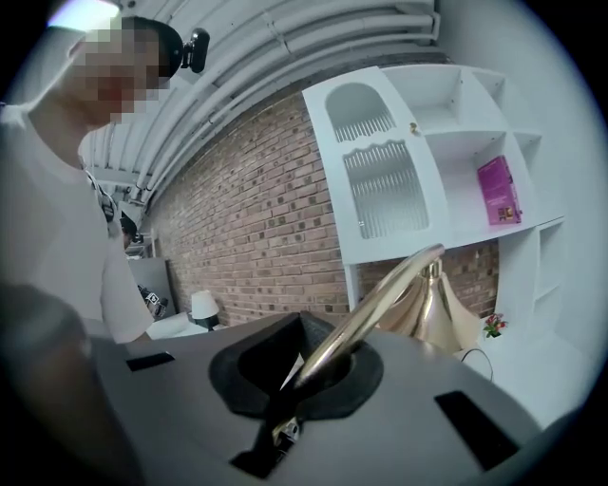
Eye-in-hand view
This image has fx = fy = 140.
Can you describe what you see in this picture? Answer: A wide-angle view shows a shiny gold metal object in front of the gripper, with a white cabinet and shelves, a brick wall, and a person in a white top on the left.
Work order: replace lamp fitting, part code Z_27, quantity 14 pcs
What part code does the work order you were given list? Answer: Z_27
Could you tell me how far apart the point at (269,251) and the point at (340,313) really are? Give it in centimetres. No need to be exact. Answer: 55
Which is nearer in depth, the point at (269,251) or the point at (211,281)? Answer: point at (269,251)
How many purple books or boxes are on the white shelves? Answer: There is one purple item on the shelves.
Which object has the greater depth, the point at (299,163) or the point at (221,190)? Answer: point at (221,190)
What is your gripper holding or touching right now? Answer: A shiny gold-coloured metal rod or arm
I need the actual distance from the brick wall at (256,219) to the point at (191,219), not the on-screen one. Give it in centimetres. No need to be exact. Answer: 90
